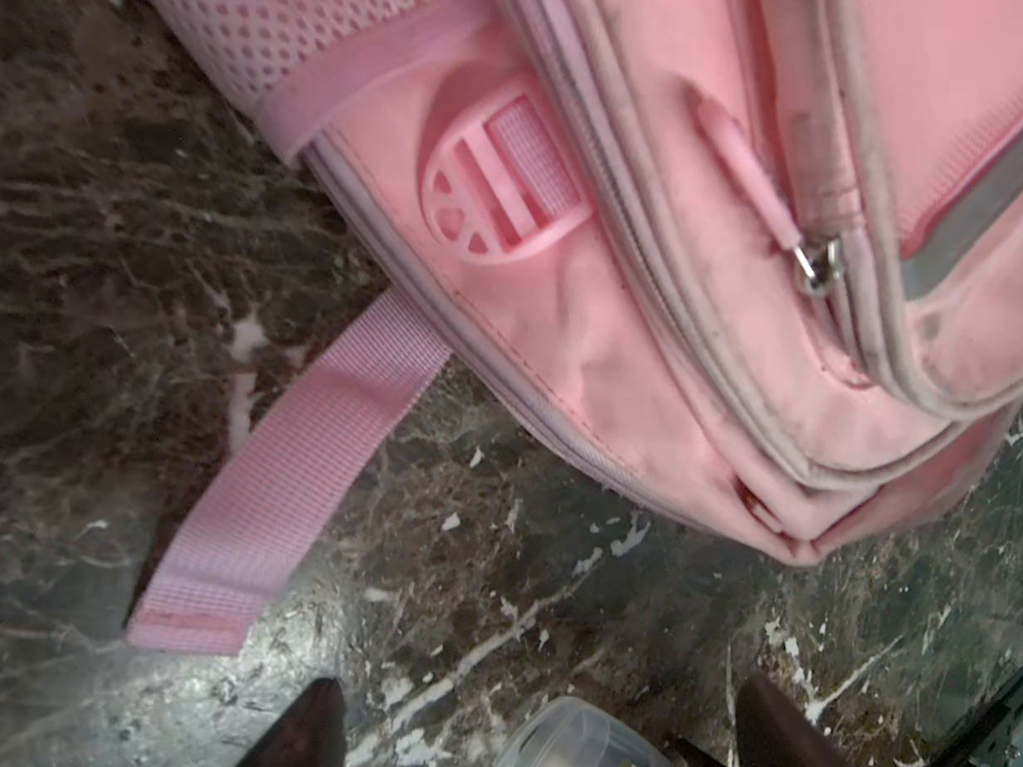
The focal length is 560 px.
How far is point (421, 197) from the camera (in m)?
0.132
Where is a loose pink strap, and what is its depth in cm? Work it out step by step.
Pixel: (280, 492)
Endpoints: (237, 449), (330, 517)
Size in the image = √((330 − 237)² + (517 − 449)²) = 115 px
Real size ≈ 2.5 cm
Depth = focal length × real size / size in the image = 560 × 2.5 / 115 = 12.2 cm
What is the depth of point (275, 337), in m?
0.144
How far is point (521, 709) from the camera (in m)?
0.202
